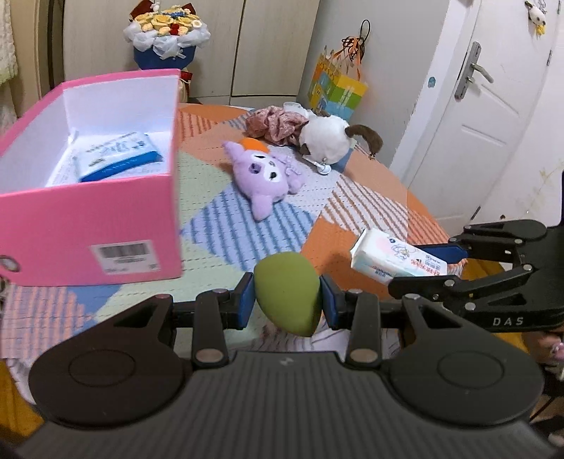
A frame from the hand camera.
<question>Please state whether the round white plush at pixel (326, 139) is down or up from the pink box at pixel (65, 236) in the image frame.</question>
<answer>Up</answer>
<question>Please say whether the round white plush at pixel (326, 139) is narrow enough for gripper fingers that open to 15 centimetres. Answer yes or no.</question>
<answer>Yes</answer>
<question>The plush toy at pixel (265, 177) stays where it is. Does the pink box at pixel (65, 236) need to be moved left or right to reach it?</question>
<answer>Right</answer>
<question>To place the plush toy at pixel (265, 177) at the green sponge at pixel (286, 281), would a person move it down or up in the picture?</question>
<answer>Down</answer>
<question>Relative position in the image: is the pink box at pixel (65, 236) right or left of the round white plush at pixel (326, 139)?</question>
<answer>Left</answer>
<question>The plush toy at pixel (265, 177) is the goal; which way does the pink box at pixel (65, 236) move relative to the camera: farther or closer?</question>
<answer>Farther</answer>
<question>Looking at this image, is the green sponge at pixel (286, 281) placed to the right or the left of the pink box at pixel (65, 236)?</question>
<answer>Right</answer>
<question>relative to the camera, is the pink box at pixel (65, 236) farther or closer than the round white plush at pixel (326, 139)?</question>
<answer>Closer</answer>
